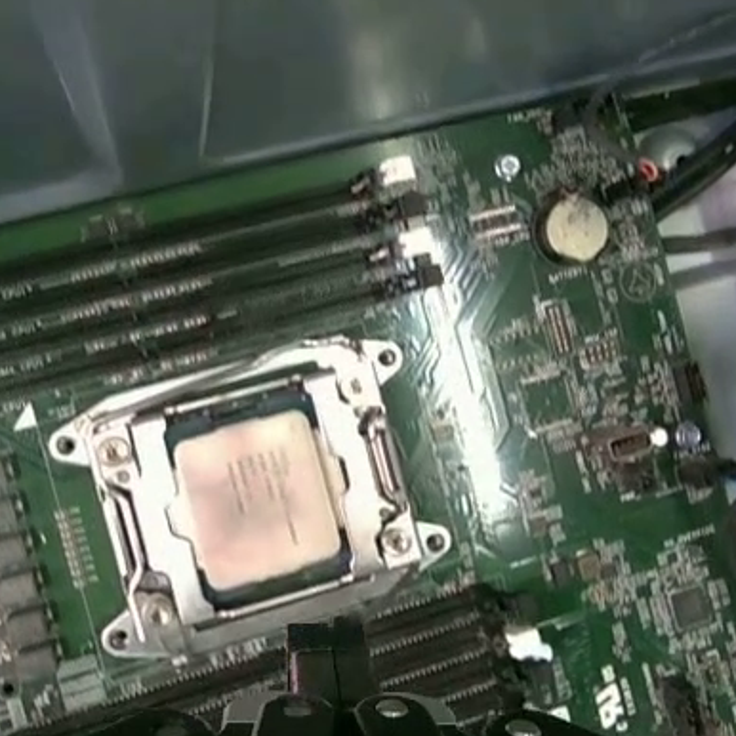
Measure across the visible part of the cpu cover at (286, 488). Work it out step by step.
Physical span: about 8.4 cm
Edges: (109, 539), (399, 456)
Apparent span = sqrt((399 - 109)^2 + (539 - 456)^2) = 302 px
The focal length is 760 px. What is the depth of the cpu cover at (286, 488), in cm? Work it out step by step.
Depth = focal length * physical span / apparent span = 760 * 8.4 / 302 = 21.1 cm
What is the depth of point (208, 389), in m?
0.212
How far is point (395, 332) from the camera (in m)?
0.223
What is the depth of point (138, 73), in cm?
13.9
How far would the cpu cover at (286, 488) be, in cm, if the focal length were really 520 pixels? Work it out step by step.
Depth = focal length * physical span / apparent span = 520 * 8.4 / 302 = 14.5 cm
